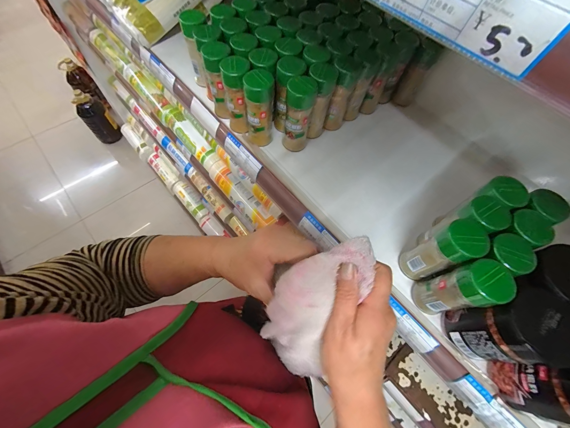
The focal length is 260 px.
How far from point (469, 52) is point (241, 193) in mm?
576

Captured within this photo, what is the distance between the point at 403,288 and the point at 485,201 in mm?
138

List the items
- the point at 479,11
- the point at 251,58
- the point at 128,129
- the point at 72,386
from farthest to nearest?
the point at 128,129
the point at 251,58
the point at 72,386
the point at 479,11

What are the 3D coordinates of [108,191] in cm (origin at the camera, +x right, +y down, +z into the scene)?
(-130.9, -17.0, 189.6)

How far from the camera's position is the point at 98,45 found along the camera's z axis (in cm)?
90.4

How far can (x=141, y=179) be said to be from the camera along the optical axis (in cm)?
157.5

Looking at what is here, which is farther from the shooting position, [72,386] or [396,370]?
[396,370]

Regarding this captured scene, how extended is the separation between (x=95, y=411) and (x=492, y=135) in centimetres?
61.1

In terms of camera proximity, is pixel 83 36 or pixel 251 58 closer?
pixel 251 58

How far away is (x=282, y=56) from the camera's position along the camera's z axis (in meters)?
0.360

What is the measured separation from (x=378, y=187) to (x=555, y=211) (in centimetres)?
19.6

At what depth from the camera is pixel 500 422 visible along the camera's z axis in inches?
10.98

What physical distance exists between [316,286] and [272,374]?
117 millimetres

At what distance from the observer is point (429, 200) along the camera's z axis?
0.395 m

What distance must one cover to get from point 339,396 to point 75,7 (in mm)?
1422

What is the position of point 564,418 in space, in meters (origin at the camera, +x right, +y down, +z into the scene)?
(0.253, 0.185, 0.231)

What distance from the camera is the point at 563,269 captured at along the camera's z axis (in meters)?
0.249

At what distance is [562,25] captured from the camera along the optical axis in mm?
87

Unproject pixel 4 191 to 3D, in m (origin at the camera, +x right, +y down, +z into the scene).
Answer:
(-1.738, -0.141, 1.580)

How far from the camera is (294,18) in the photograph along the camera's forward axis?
1.343ft

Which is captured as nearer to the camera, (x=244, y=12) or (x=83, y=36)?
(x=244, y=12)

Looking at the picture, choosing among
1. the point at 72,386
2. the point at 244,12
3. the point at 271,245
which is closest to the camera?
the point at 72,386

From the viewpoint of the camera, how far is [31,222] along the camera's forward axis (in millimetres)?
1685
